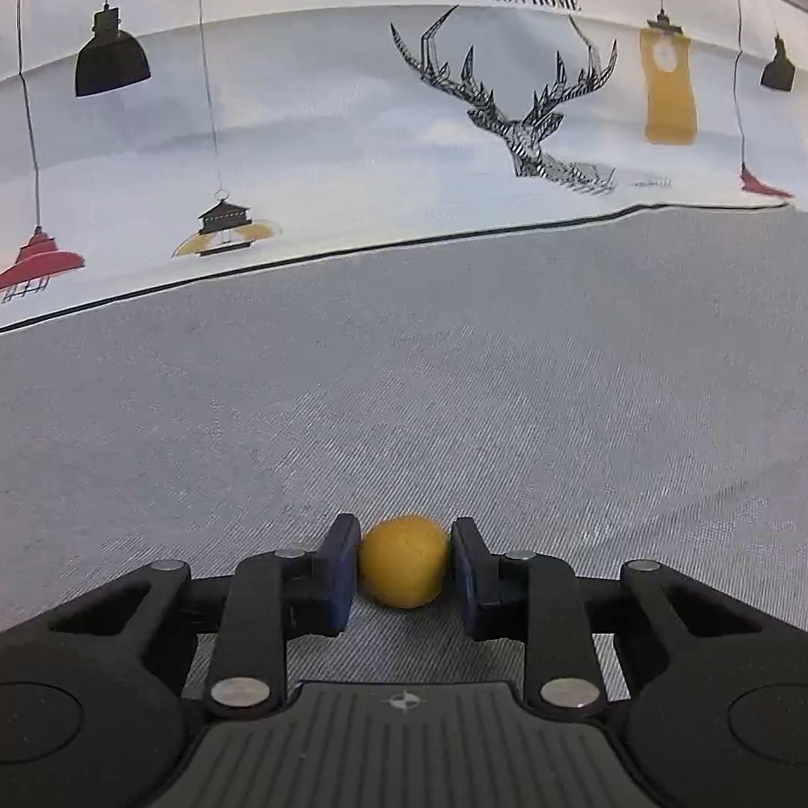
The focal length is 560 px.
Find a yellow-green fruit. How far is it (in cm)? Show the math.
Location: (406, 551)
Edges: (404, 516), (404, 608)
Apparent size = 608 - 516 = 92 px
Physical size ~ 2.3 cm
Depth = focal length * physical size / apparent size = 560 * 2.3 / 92 = 14.0 cm
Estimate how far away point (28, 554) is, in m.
0.150
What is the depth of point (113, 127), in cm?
31.2
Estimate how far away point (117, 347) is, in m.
0.238
